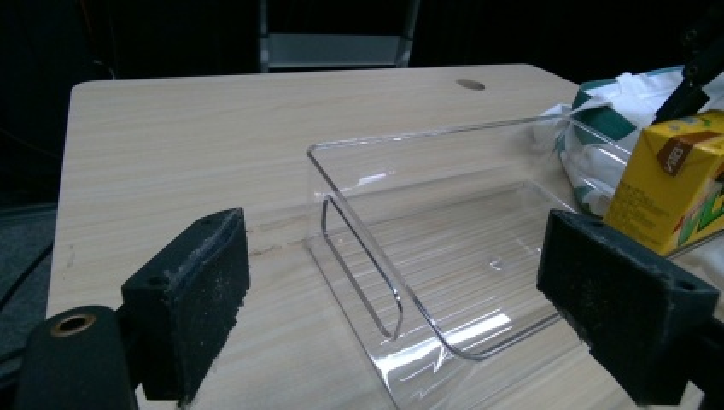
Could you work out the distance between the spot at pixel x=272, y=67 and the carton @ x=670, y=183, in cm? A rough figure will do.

149 cm

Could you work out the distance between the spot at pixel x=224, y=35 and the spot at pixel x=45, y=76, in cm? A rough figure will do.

52 cm

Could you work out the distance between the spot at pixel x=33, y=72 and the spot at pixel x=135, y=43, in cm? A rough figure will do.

27 cm

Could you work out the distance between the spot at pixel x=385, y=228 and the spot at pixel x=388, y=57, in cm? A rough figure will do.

146 cm

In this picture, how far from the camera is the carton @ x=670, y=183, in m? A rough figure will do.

0.21 m

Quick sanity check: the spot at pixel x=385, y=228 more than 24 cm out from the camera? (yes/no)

yes

